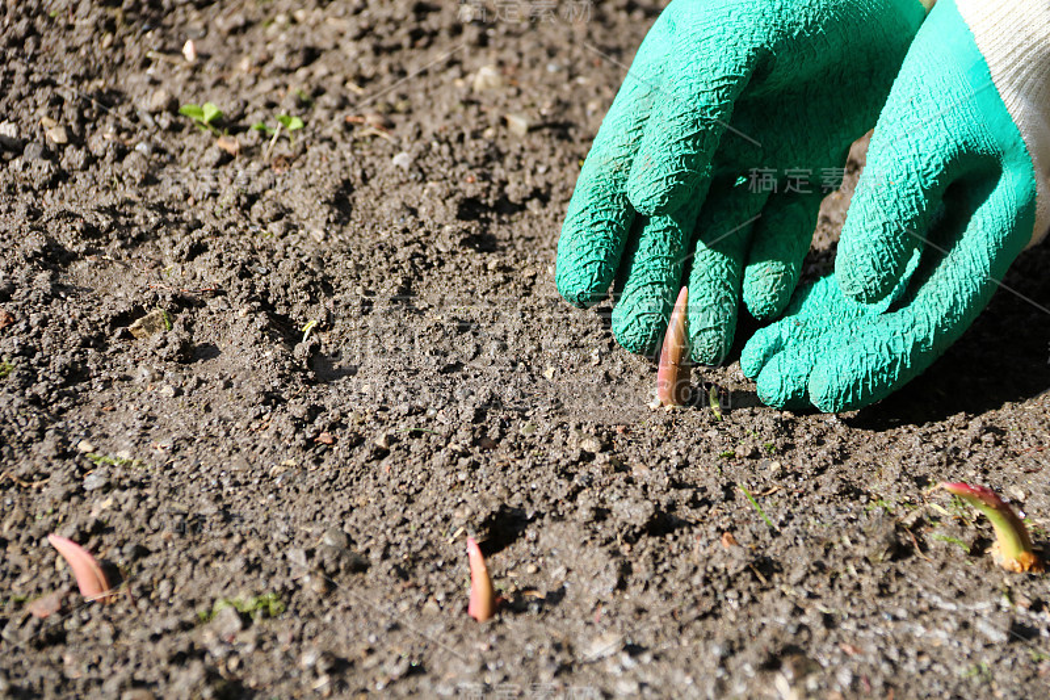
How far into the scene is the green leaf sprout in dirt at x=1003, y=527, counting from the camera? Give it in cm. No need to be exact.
40 cm

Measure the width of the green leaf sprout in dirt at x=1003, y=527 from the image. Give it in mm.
13 mm

